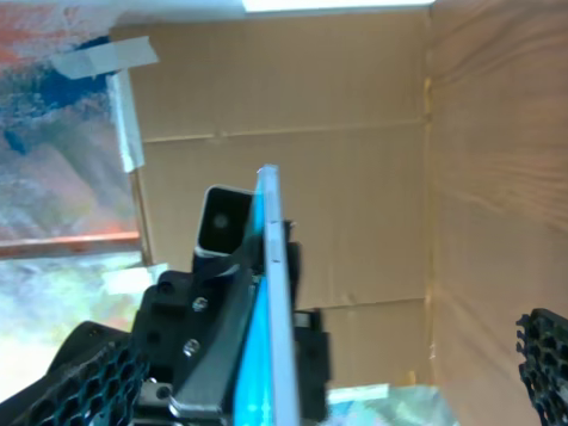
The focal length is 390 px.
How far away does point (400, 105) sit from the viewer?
0.749 m

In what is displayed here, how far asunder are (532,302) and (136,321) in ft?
1.492

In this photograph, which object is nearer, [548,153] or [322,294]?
[548,153]

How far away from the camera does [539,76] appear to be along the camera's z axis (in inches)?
15.74

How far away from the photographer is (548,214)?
1.329ft

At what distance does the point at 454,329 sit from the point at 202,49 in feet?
2.336

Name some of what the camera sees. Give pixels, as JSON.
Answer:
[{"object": "bright light", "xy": [331, 2]}]

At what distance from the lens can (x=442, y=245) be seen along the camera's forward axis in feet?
2.418

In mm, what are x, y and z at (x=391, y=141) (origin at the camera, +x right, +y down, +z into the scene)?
(218, -144, 764)

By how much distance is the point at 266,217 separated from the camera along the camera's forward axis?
0.520 feet

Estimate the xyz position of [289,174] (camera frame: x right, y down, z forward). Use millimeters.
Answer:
(13, -77, 787)

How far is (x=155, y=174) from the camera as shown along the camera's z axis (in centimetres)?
79.4

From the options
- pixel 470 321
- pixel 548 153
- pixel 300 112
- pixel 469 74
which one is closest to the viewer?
pixel 548 153

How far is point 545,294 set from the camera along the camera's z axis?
16.59 inches

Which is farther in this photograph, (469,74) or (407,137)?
(407,137)

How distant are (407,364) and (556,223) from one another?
1.918 feet

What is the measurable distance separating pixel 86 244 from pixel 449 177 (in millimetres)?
733

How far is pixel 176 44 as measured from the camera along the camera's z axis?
74.1 cm
